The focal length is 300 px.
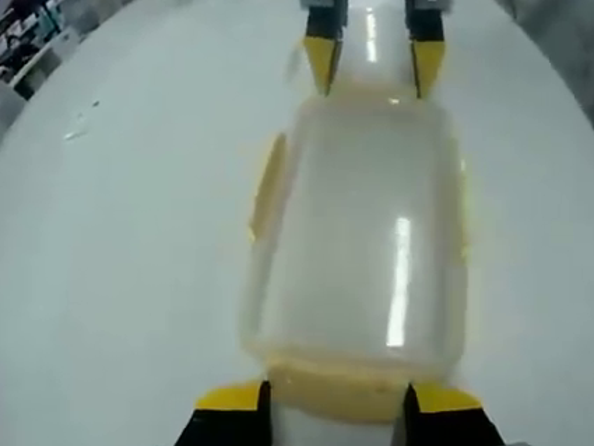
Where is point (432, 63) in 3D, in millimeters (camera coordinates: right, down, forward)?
(91, -115, 173)

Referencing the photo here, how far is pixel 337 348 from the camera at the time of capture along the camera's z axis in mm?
128

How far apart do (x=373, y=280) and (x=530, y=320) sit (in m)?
0.095

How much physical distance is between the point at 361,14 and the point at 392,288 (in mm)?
350

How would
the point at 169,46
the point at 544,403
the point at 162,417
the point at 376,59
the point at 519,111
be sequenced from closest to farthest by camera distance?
the point at 544,403 → the point at 162,417 → the point at 519,111 → the point at 376,59 → the point at 169,46

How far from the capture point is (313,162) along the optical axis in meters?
0.195

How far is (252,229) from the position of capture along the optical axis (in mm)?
179

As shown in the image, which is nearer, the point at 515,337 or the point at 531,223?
the point at 515,337

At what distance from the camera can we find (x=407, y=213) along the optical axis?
0.506 ft

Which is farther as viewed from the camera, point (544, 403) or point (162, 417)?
point (162, 417)

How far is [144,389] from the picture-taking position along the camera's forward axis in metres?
0.143

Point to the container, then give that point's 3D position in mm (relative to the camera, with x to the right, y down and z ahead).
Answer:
[362, 236], at (34, 7, 153)

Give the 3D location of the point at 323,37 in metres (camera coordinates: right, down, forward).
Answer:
(0.015, -0.134, 0.184)

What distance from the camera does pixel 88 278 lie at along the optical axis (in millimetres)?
190

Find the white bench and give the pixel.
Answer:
(105, 259)

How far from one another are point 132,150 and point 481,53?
37.2cm

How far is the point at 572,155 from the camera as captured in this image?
0.536 feet

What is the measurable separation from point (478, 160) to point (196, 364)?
22.1 centimetres

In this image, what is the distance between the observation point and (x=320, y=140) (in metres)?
0.203
